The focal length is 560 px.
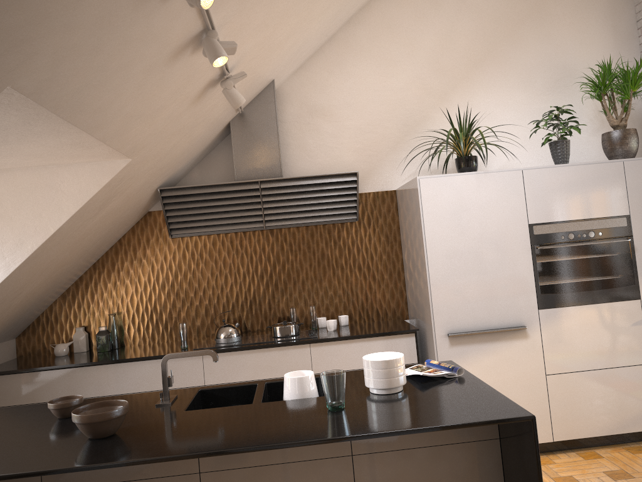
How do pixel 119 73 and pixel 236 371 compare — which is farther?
pixel 236 371

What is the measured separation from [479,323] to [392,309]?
91cm

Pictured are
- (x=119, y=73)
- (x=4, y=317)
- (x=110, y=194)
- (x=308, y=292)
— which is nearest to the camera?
(x=119, y=73)

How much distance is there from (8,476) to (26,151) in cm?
165

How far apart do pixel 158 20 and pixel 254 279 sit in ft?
8.59

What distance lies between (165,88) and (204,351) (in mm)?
1347

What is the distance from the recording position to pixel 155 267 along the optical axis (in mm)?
4514

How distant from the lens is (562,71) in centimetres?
481

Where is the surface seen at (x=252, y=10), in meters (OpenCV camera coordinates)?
(-0.36, -1.10, 2.97)

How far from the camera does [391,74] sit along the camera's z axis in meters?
4.72

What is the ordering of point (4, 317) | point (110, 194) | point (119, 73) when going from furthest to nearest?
1. point (4, 317)
2. point (110, 194)
3. point (119, 73)

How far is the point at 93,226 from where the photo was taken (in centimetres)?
374

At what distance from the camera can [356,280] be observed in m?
4.59

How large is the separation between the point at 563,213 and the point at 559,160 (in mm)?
436

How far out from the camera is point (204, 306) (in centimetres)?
451

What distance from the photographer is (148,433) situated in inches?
83.0

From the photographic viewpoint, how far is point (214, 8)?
8.53 feet

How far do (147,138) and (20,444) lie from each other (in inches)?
68.4

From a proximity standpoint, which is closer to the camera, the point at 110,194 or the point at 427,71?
the point at 110,194

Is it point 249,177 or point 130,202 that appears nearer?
point 130,202

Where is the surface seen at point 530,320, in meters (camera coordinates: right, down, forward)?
(1.46, 0.71, 3.86)

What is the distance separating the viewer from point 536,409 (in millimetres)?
3816

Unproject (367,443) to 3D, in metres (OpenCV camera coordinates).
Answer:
(0.19, 0.90, 2.21)
